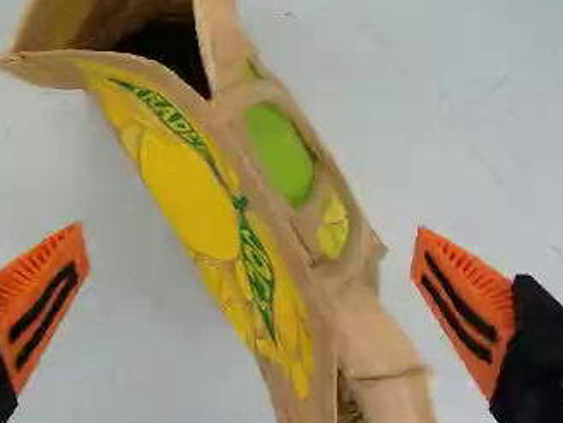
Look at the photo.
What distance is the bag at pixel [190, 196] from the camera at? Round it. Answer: 17 inches.
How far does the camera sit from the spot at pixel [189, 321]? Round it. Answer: 23 inches.
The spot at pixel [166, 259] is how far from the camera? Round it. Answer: 23 inches.
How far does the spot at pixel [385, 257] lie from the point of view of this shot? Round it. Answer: 23 inches.
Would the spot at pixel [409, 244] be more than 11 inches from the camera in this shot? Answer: Yep.
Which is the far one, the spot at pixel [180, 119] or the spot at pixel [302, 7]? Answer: The spot at pixel [302, 7].
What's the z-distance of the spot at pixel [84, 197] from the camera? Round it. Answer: 22 inches.
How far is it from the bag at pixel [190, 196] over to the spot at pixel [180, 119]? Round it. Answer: 5 inches.
